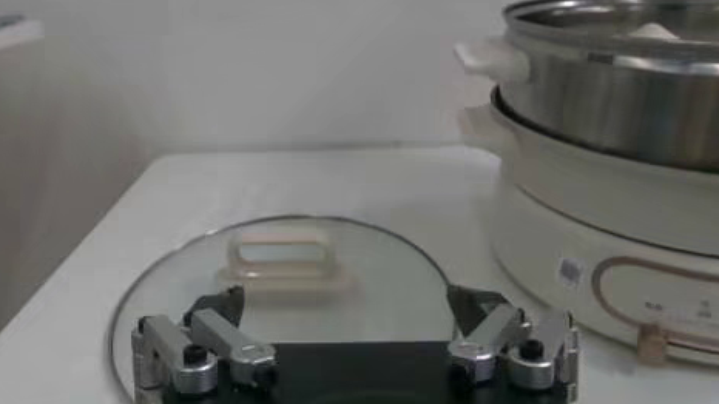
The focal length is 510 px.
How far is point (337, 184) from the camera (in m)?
0.64
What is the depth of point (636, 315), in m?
0.34
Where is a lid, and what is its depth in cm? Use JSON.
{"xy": [341, 284], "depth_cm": 41.0}
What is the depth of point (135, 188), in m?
0.66
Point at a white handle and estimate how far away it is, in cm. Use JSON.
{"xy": [492, 59], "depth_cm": 37.3}
